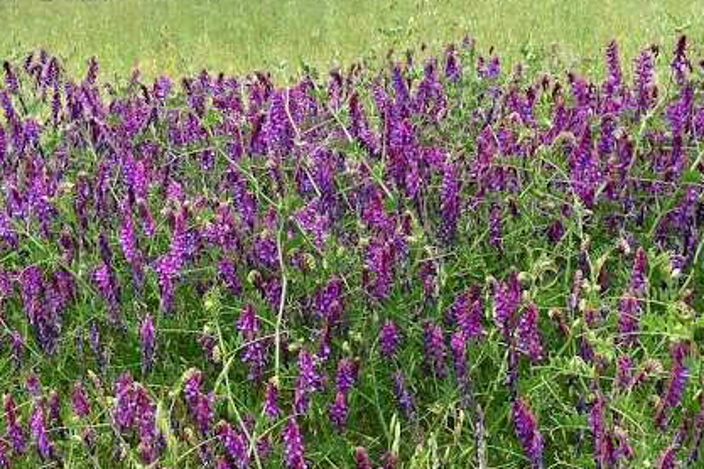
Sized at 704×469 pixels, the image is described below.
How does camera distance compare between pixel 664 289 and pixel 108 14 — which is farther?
pixel 108 14

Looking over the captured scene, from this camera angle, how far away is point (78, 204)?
2.91 metres

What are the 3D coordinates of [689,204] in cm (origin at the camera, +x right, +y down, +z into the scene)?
(78, -7, 289)

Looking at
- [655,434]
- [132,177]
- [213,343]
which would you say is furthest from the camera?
[132,177]

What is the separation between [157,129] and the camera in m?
3.56

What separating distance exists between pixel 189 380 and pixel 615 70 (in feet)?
6.30

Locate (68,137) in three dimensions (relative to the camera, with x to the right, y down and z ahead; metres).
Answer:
(-0.86, -0.30, 3.44)

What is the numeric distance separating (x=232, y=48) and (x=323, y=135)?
6.58 m

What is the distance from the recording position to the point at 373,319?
246 centimetres

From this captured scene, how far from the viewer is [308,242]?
2703 mm

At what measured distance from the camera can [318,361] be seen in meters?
2.30

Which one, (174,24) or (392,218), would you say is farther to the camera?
(174,24)

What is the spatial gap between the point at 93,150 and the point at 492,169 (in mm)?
1106

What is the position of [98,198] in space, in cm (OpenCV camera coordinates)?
(-66, -10, 297)

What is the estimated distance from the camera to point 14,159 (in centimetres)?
331

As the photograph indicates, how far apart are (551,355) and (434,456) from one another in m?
0.40

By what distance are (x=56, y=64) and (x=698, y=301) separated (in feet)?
7.60

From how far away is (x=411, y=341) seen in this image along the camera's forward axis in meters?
2.45

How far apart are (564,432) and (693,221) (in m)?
0.83

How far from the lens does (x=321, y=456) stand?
2210mm

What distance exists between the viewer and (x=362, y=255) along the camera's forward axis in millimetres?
2606

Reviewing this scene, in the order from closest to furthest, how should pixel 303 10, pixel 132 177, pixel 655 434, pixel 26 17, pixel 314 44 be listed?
1. pixel 655 434
2. pixel 132 177
3. pixel 314 44
4. pixel 303 10
5. pixel 26 17

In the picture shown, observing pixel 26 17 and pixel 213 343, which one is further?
pixel 26 17
